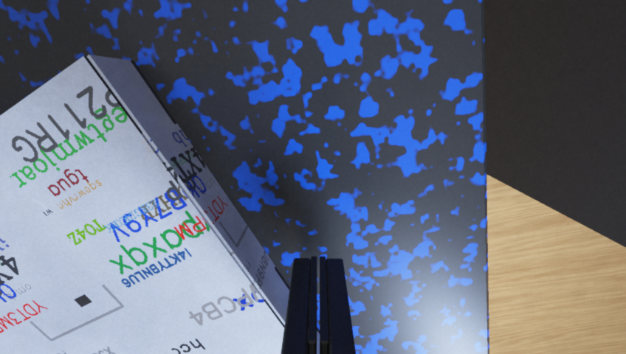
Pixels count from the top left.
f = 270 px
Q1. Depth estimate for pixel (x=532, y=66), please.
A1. Pixel (x=532, y=66) sits about 521 millimetres away.

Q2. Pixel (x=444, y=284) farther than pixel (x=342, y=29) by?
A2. About 30 millimetres further away.

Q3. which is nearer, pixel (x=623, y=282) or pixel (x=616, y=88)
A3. Should be pixel (x=616, y=88).

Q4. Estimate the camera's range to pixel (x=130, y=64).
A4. Looks like 86 millimetres.

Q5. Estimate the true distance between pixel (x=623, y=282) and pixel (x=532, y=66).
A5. 911 millimetres or so.

